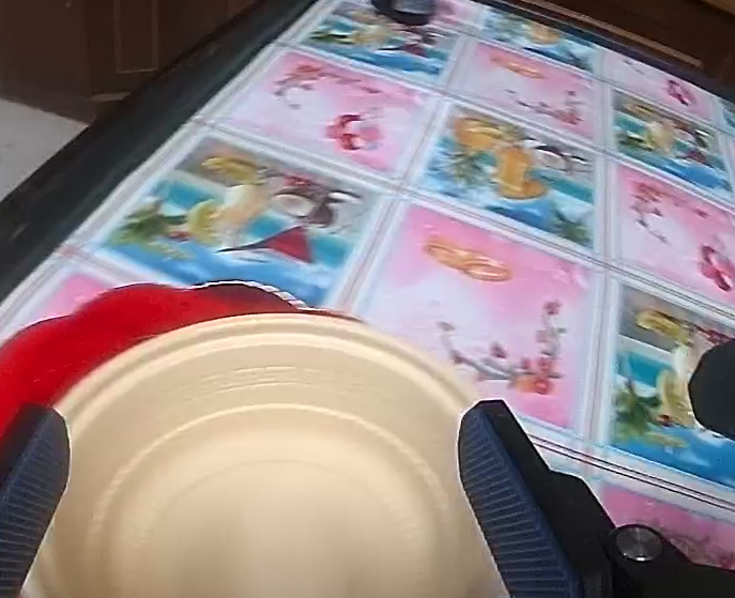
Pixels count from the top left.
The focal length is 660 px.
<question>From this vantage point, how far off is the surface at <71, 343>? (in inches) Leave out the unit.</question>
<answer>9.5</answer>
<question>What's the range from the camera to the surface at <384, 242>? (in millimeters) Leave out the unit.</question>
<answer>389</answer>
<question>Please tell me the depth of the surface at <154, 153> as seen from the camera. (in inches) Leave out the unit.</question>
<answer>15.9</answer>
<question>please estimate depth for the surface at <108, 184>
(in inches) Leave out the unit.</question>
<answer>14.7</answer>
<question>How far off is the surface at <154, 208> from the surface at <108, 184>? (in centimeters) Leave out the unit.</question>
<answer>3.6</answer>
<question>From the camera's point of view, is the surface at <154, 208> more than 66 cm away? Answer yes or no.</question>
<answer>no</answer>
